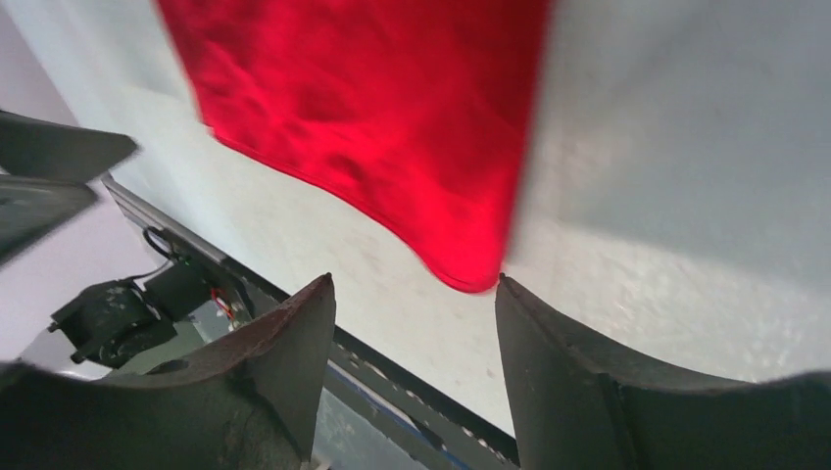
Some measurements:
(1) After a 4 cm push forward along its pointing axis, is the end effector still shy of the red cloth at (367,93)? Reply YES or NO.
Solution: YES
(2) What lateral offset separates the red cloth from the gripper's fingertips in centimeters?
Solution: left 2.0
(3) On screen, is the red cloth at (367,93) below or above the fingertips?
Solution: above
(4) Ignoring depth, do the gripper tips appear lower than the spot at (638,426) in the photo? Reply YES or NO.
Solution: NO
